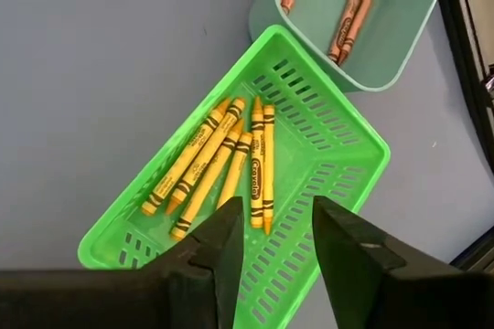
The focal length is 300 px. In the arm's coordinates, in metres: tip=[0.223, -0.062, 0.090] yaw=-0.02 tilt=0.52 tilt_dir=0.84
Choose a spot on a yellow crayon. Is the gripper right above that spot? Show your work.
Yellow crayon: pixel (161, 191)
Where the gripper would land: (216, 193)
Error right in the picture ≈ -0.036 m
Error up in the picture ≈ 0.002 m
Picture right, in the arm's axes = (cos(yaw), sin(yaw)) = (cos(-0.02), sin(-0.02)) = (1.000, -0.020)
Picture up, in the arm's axes = (-sin(yaw), cos(yaw)) = (0.020, 1.000)
Move = error right * picture right + error up * picture up = -0.036 * (1.000, -0.020) + 0.002 * (0.020, 1.000) = (-0.036, 0.003) m
Goal = tip + move = (0.223, -0.062) + (-0.036, 0.003) = (0.187, -0.059) m
Distance to move = sqrt((-0.036)^2 + 0.003^2) = 0.036 m
Lined up (within 0.02 m)? 0.036 >= 0.02, so no
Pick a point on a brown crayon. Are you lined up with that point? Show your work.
Brown crayon: pixel (341, 33)
Where the gripper would land: (216, 193)
Error right in the picture ≈ 0.098 m
Error up in the picture ≈ 0.124 m
Picture right, in the arm's axes = (cos(yaw), sin(yaw)) = (cos(-0.02), sin(-0.02)) = (1.000, -0.020)
Picture up, in the arm's axes = (-sin(yaw), cos(yaw)) = (0.020, 1.000)
Move = error right * picture right + error up * picture up = 0.098 * (1.000, -0.020) + 0.124 * (0.020, 1.000) = (0.100, 0.122) m
Goal = tip + move = (0.223, -0.062) + (0.100, 0.122) = (0.323, 0.060) m
Distance to move = sqrt(0.100^2 + 0.122^2) = 0.158 m
Lined up (within 0.02 m)? 0.158 >= 0.02, so no
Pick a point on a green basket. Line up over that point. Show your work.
Green basket: pixel (331, 150)
Where the gripper would land: (216, 193)
Error right in the picture ≈ 0.083 m
Error up in the picture ≈ 0.031 m
Picture right, in the arm's axes = (cos(yaw), sin(yaw)) = (cos(-0.02), sin(-0.02)) = (1.000, -0.020)
Picture up, in the arm's axes = (-sin(yaw), cos(yaw)) = (0.020, 1.000)
Move = error right * picture right + error up * picture up = 0.083 * (1.000, -0.020) + 0.031 * (0.020, 1.000) = (0.084, 0.029) m
Goal = tip + move = (0.223, -0.062) + (0.084, 0.029) = (0.307, -0.033) m
Distance to move = sqrt(0.084^2 + 0.029^2) = 0.089 m
Lined up before moving (within 0.02 m)? 0.089 >= 0.02, so no
